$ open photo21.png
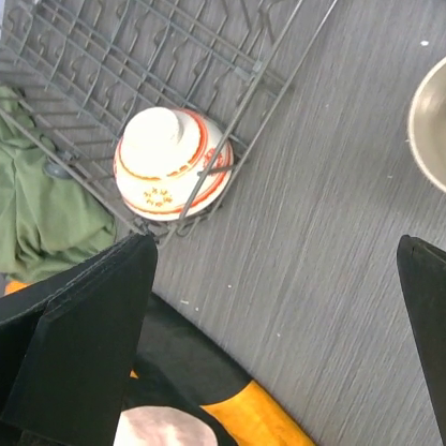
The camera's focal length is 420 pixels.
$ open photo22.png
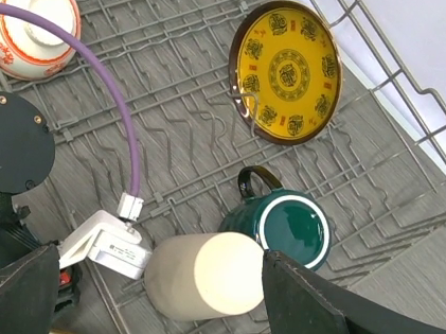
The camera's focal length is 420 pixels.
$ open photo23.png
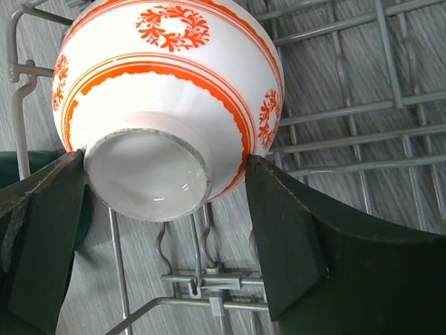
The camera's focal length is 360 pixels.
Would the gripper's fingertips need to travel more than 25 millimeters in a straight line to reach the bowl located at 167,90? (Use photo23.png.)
yes
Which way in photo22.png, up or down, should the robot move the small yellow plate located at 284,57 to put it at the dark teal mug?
down
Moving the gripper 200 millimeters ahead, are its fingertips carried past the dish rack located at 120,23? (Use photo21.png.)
no
